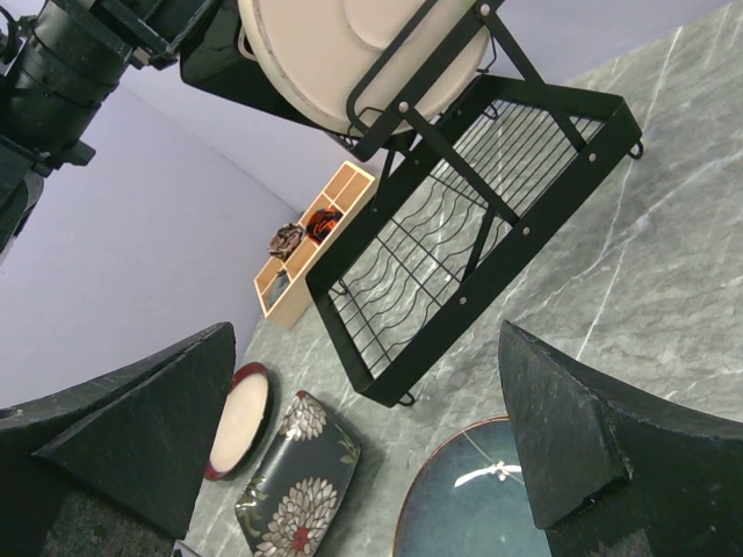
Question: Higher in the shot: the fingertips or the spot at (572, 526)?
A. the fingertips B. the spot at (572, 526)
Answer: A

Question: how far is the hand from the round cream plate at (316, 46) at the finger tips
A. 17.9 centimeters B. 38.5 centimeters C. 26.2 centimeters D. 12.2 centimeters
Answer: C

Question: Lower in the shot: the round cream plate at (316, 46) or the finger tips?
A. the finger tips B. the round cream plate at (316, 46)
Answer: A

